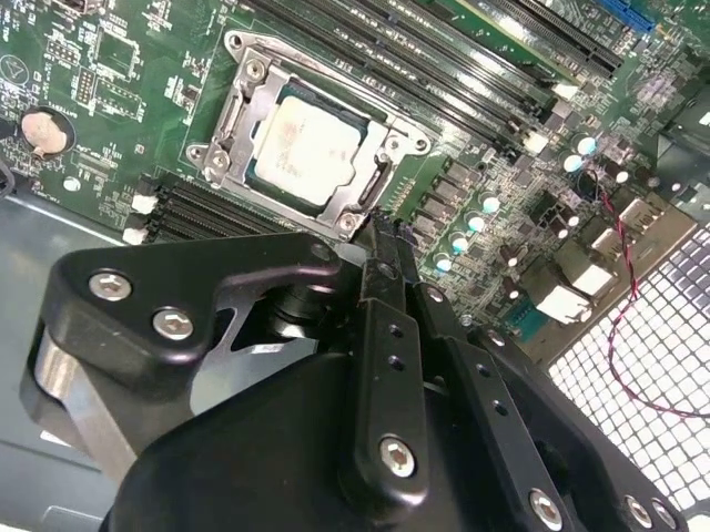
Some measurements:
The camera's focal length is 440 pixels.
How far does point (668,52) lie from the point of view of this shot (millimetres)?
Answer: 185 mm.
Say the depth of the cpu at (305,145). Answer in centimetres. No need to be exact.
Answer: 20 cm.
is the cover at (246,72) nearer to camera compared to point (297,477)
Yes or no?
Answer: No.
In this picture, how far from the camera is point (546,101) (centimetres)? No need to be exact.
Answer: 19 cm.
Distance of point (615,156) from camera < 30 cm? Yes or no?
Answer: Yes.
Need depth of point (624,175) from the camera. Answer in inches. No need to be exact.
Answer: 8 in.
